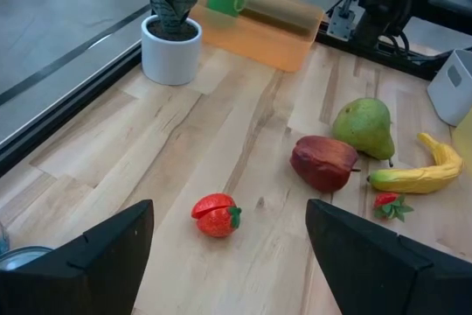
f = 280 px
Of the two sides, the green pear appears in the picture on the right.
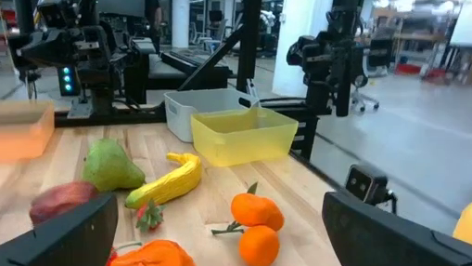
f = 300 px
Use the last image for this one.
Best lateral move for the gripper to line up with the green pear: left.
